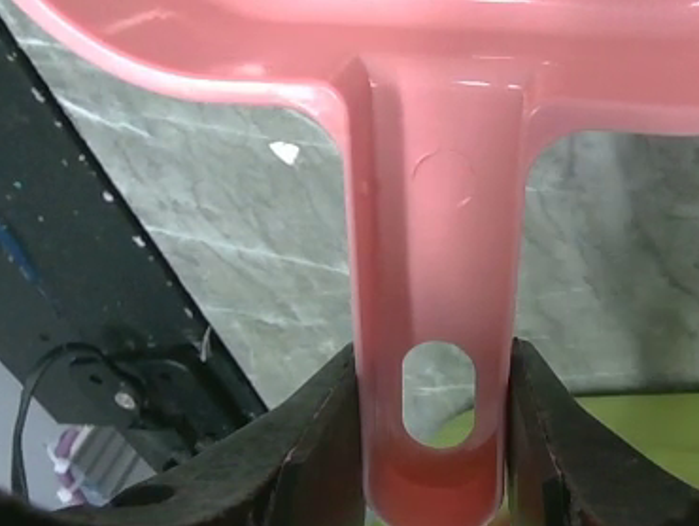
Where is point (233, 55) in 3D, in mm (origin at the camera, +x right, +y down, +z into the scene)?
(-16, -30, 111)

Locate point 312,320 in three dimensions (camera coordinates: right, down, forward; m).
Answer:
(-0.014, 0.022, 0.295)

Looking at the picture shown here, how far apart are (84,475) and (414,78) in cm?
39.8

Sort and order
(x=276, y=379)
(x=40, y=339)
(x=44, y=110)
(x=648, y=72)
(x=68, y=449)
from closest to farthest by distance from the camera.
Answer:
1. (x=648, y=72)
2. (x=44, y=110)
3. (x=276, y=379)
4. (x=40, y=339)
5. (x=68, y=449)

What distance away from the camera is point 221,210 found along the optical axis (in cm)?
27.1

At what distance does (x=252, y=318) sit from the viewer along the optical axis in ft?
1.006

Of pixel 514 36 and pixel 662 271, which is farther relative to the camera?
pixel 662 271

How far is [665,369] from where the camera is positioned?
252 millimetres

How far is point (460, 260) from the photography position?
11.5cm

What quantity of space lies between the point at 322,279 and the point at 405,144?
173mm

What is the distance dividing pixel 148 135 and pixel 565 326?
0.510 feet

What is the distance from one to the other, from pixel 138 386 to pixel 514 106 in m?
0.288

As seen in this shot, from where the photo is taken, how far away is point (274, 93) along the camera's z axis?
104mm

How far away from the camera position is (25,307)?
13.50 inches

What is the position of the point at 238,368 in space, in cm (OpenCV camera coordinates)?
(-4.7, 4.6, 33.4)

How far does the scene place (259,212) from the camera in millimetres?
265

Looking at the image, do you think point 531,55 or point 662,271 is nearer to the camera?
point 531,55

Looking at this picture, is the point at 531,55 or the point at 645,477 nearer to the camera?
the point at 645,477

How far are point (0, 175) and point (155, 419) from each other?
0.441 ft

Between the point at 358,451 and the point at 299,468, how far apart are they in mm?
32

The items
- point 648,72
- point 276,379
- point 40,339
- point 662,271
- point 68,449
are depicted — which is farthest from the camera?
point 68,449

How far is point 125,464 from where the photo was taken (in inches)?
16.73

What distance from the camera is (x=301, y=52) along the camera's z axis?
0.362 feet
